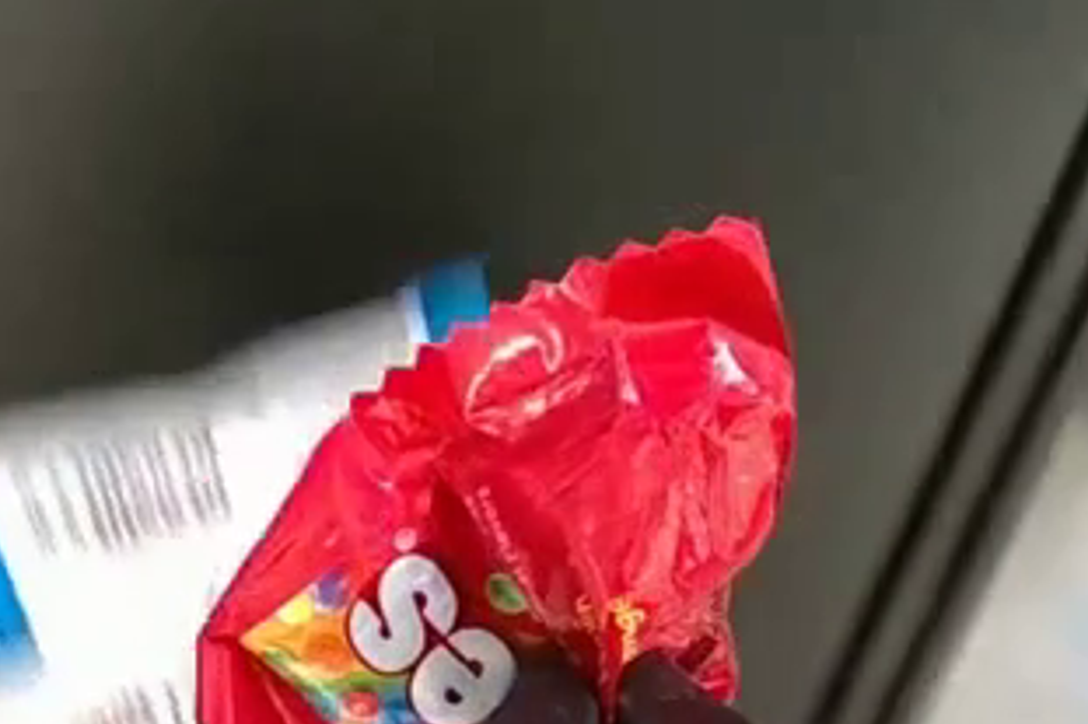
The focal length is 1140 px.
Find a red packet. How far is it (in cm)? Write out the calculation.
Pixel: (540, 491)
Edges: (212, 616), (793, 435)
Apparent size = sqrt((793 - 212)^2 + (616 - 435)^2) = 609 px
Real size: about 5.7 cm
Depth = focal length * real size / apparent size = 1140 * 5.7 / 609 = 10.7 cm
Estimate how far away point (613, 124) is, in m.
0.182
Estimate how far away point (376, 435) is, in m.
0.106
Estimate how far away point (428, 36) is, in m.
0.171
